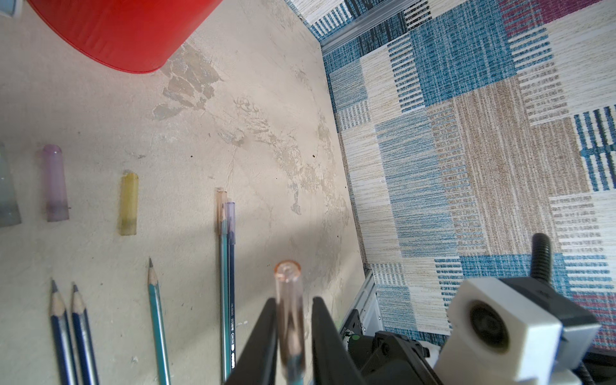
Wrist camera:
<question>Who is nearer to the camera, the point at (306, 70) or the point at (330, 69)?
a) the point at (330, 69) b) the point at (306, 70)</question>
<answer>b</answer>
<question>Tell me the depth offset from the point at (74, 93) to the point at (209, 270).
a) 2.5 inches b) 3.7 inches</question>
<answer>a</answer>
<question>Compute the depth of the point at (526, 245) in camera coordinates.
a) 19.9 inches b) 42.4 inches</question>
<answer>a</answer>
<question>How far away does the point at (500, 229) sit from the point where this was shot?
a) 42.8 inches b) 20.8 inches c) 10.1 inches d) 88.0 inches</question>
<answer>b</answer>
